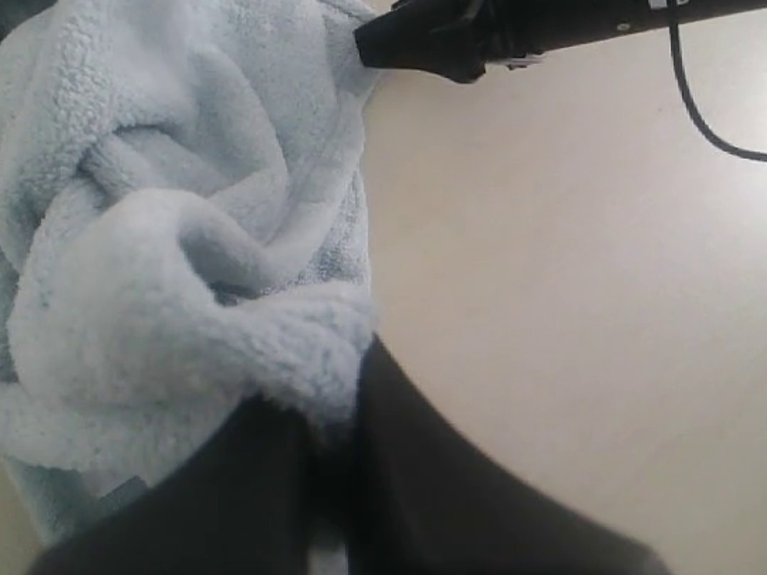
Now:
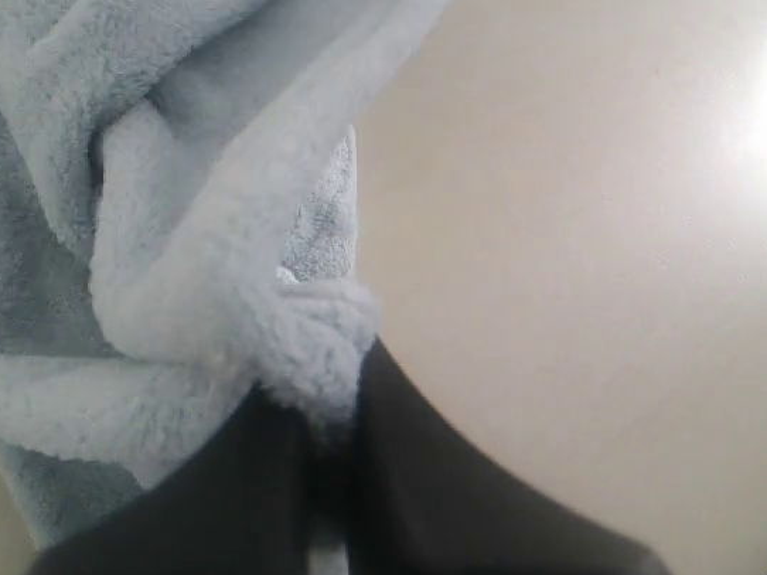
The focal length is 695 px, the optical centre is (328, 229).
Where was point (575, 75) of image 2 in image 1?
[577, 114]
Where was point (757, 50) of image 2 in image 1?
[758, 82]
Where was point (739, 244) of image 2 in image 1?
[746, 276]
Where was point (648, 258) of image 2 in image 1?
[655, 293]
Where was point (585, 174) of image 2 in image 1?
[590, 212]
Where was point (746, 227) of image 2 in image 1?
[752, 259]
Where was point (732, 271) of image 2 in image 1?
[739, 303]
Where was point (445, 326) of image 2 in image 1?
[455, 365]
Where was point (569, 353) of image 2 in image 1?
[579, 389]
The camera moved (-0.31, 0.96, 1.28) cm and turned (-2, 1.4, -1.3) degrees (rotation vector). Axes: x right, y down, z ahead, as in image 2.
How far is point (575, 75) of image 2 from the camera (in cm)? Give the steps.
In image 1: (577, 114)
Lens distortion: small
Corrected for the turn = (577, 114) rotated by (2, -1.4, 1.3) degrees = (562, 95)
Parallax in y = 95 - 75 = 20 px
Pixels from centre = 95 - 229 = -134 px
Depth = (focal length × move down - pixels from centre × move ahead) / parallax = (695 × 0.96 - (-134) × 1.28) / 20 = (667.2 - (-171.52)) / 20 = 838.72 / 20 = 41.9 cm
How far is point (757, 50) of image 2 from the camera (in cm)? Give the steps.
In image 1: (758, 82)
Lens distortion: small
Corrected for the turn = (758, 82) rotated by (2, -1.4, 1.3) degrees = (742, 68)
Parallax in y = 68 - 50 = 18 px
Pixels from centre = 68 - 229 = -161 px
Depth = (focal length × move down - pixels from centre × move ahead) / parallax = (695 × 0.96 - (-161) × 1.28) / 18 = (667.2 - (-206.08)) / 18 = 873.28 / 18 = 48.5 cm
